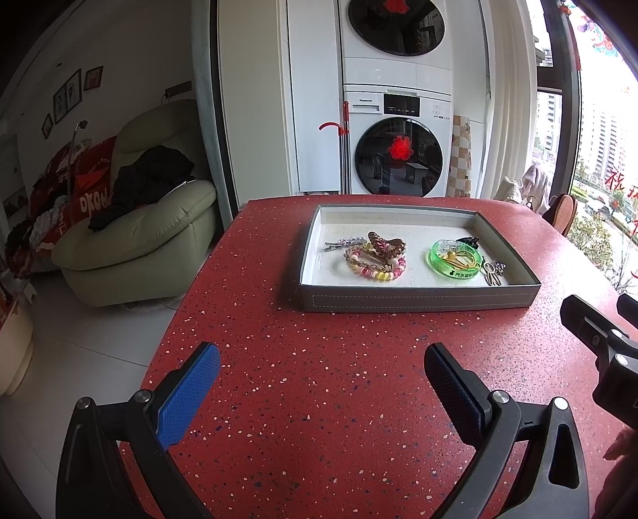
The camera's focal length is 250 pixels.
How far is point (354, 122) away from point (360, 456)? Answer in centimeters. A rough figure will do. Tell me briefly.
As the crow flies, point (354, 122) to point (360, 456) is 130 cm.
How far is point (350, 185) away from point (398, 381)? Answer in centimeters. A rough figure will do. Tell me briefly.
As the crow flies, point (350, 185) to point (398, 381) is 105 cm.
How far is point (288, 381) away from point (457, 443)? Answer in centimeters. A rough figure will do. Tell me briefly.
As the crow flies, point (288, 381) to point (457, 443) is 15 cm.
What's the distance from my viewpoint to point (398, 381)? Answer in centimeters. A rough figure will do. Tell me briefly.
Point (398, 381) lies at roughly 18 cm from the camera.
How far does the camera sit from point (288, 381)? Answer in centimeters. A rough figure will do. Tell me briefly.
In this image, the depth of point (288, 381) is roughly 19 cm.
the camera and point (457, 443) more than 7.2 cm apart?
yes
